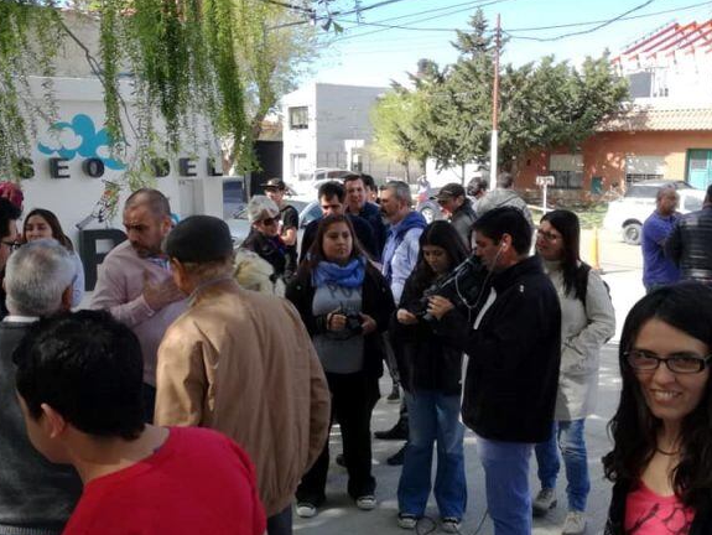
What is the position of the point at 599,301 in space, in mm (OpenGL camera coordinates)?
(1326, -187, -4065)

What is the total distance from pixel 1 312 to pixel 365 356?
7.37ft

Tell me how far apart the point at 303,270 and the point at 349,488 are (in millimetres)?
1395

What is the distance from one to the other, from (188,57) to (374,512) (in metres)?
3.16

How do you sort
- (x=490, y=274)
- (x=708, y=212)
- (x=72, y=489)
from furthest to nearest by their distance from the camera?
(x=708, y=212) > (x=490, y=274) > (x=72, y=489)

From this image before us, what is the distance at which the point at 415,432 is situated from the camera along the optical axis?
13.4 feet

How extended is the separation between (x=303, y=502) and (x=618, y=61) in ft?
115

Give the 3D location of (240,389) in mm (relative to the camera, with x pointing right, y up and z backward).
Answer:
(-383, -405, -2408)

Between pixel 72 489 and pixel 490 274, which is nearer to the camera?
pixel 72 489

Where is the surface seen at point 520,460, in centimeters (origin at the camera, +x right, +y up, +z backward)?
(71, -83, -317)

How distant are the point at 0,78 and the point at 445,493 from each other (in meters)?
3.17

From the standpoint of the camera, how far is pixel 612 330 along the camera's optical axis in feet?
13.4

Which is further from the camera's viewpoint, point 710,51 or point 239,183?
point 710,51

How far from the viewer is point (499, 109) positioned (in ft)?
104

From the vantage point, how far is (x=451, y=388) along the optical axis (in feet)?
13.1

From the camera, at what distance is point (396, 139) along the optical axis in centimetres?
3567

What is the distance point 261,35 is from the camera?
217 cm

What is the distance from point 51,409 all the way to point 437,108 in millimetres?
33302

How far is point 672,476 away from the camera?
171 cm

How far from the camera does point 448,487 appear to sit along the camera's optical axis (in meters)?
4.16

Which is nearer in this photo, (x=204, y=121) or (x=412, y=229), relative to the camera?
(x=204, y=121)

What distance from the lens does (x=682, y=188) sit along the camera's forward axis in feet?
69.9

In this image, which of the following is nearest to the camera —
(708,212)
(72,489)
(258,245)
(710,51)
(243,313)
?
(72,489)
